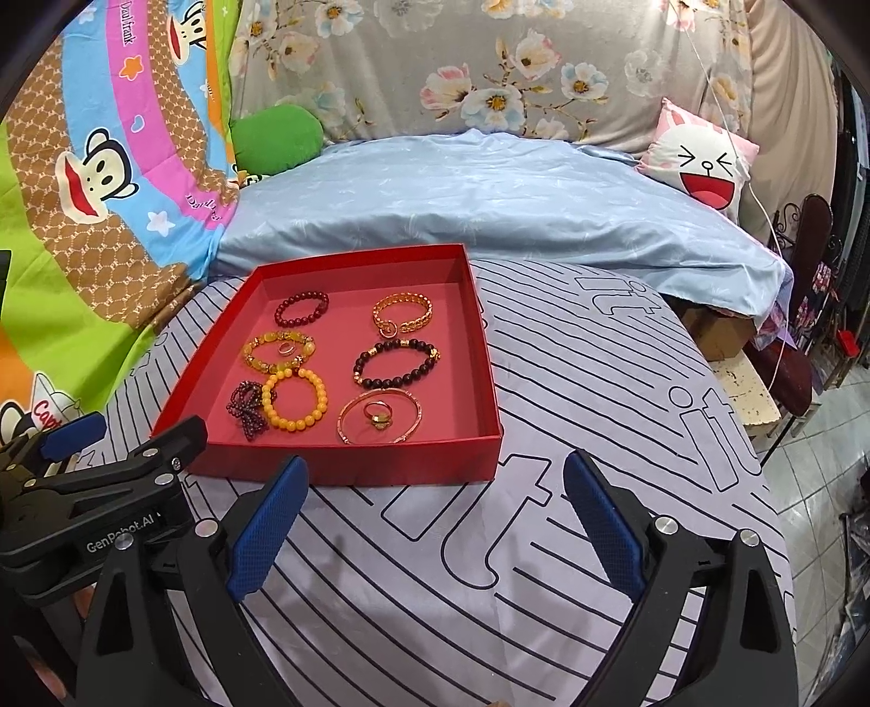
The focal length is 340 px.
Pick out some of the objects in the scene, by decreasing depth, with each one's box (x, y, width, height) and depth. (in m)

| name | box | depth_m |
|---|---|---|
| green pillow | [231, 104, 93, 71] | 0.816 |
| light blue bedsheet | [213, 130, 579, 195] | 0.511 |
| gold bangle | [372, 292, 61, 47] | 0.312 |
| gold bangle | [241, 331, 75, 43] | 0.293 |
| black bead bracelet | [353, 339, 88, 50] | 0.277 |
| gold bangle | [261, 368, 67, 64] | 0.232 |
| gold ring | [363, 400, 30, 31] | 0.232 |
| red tray | [152, 245, 350, 241] | 0.164 |

